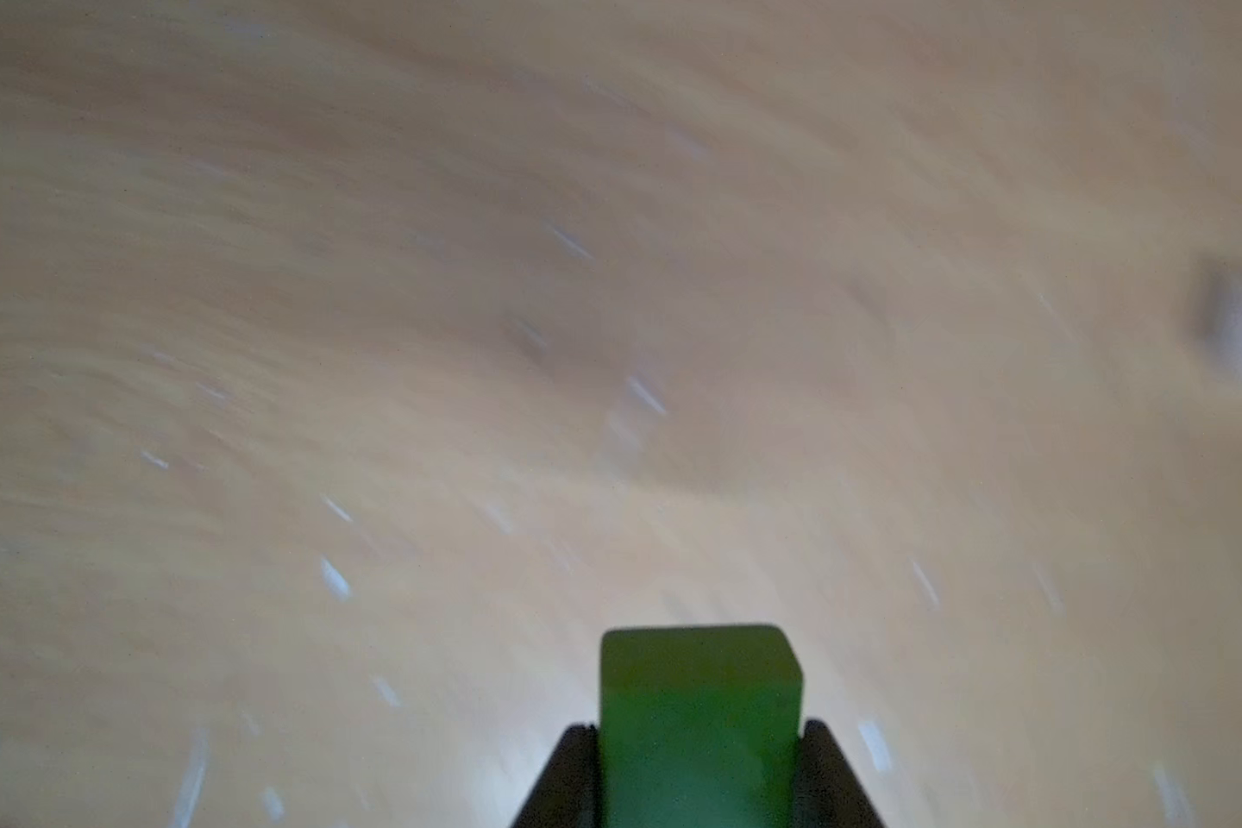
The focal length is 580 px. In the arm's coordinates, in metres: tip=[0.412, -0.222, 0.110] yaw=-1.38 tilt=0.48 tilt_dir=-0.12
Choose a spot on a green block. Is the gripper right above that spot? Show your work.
Green block: pixel (702, 688)
Where the gripper would land: (684, 751)
Gap right in the picture: about 0.000 m
Gap up in the picture: about 0.017 m
Picture right, in the arm's axes = (cos(yaw), sin(yaw)) = (cos(-1.38), sin(-1.38)) = (0.190, -0.982)
Picture up, in the arm's axes = (-sin(yaw), cos(yaw)) = (0.982, 0.190)
Move = gap right * picture right + gap up * picture up = 0.000 * (0.190, -0.982) + 0.017 * (0.982, 0.190) = (0.017, 0.003) m
New position = tip + move = (0.412, -0.222) + (0.017, 0.003) = (0.429, -0.219) m
Length of the move = sqrt(0.017^2 + 0.003^2) = 0.017 m
Lined up (within 0.02 m)? 0.017 < 0.02, so yes
